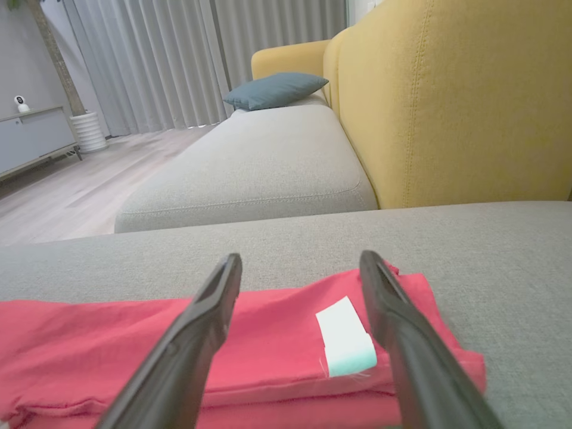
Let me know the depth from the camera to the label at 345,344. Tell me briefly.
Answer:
The depth of the label at 345,344 is 16.4 centimetres.
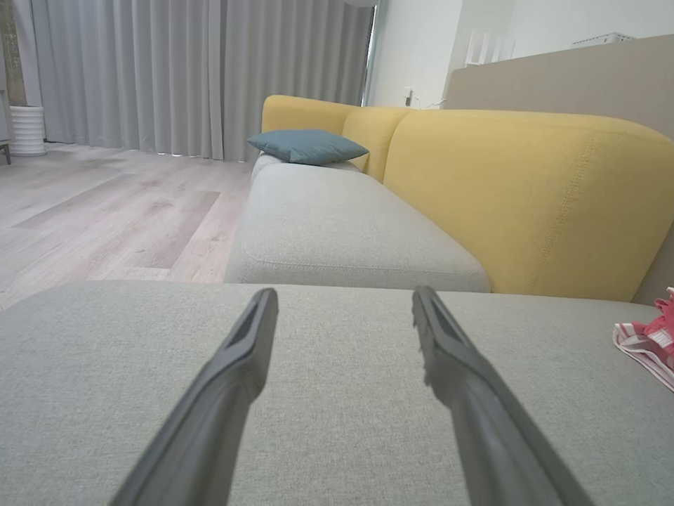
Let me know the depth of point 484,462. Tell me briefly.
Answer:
The depth of point 484,462 is 5.9 centimetres.
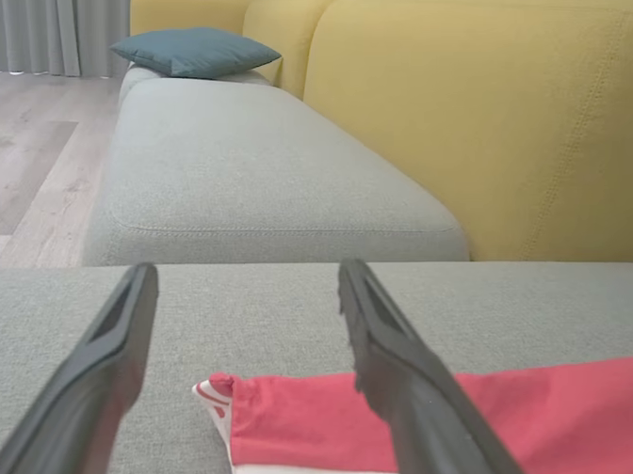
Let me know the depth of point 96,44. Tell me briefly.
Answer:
The depth of point 96,44 is 317.4 centimetres.
